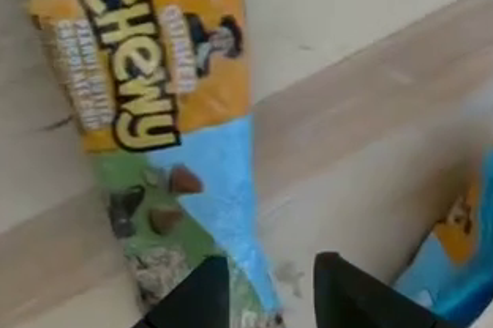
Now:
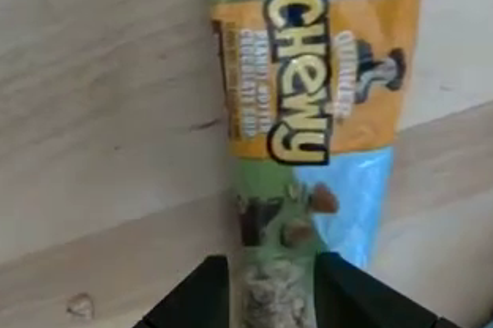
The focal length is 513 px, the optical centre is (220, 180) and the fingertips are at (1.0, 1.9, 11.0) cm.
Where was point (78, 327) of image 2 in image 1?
out of view
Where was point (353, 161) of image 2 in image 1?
[208, 137]
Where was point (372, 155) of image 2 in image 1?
[227, 127]
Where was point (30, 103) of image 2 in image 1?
out of view
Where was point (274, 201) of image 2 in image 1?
[135, 190]
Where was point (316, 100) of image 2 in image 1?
[155, 81]
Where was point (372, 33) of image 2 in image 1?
[198, 4]
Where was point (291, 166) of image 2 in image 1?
[143, 152]
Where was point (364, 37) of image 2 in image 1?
[190, 9]
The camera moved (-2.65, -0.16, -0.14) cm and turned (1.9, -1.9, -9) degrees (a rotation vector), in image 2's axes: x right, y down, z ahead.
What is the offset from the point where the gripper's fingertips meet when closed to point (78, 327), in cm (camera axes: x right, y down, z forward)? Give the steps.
Same point in image 1: out of view, so can't triangulate
Depth by eye: about 13.7 cm
Right of the camera = (x - centre x) * depth / focal length = (78 - 220) * 13.7 / 513 = -3.8 cm
Down from the camera = (y - centre y) * depth / focal length = (327 - 180) * 13.7 / 513 = 3.9 cm
From the fingertips = (right, down, depth) - fingertips = (-3.8, 3.9, 13.7) - (1.0, 1.9, 11.0) = (-4.8, 2.0, 2.7) cm
Would the fingertips close on that exact spot? no
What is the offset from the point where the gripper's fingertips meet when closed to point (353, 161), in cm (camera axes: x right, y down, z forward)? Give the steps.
Same point in image 1: (208, 137)
Lens distortion: small
Without the rotation = (208, 137) rotated by (-1.9, 1.9, 9) degrees = (230, 154)
Parallax in x = 230 - 353 = -123 px
Pixels from centre = 230 - 220 = 10 px
Depth = (focal length * move right - pixels from centre * move ahead) / parallax = (513 * (-2.65) - 10 * (-0.14)) / (-123) = (-1359.45 - (-1.4)) / (-123) = -1358.05 / (-123) = 11.0 cm
Right of the camera = (x - centre x) * depth / focal length = (353 - 220) * 11.0 / 513 = 2.9 cm
Down from the camera = (y - centre y) * depth / focal length = (161 - 180) * 11.0 / 513 = -0.4 cm
From the fingertips = (right, down, depth) - fingertips = (2.9, -0.4, 11.0) - (1.0, 1.9, 11.0) = (1.9, -2.3, 0.0) cm
Would the fingertips close on that exact spot? no
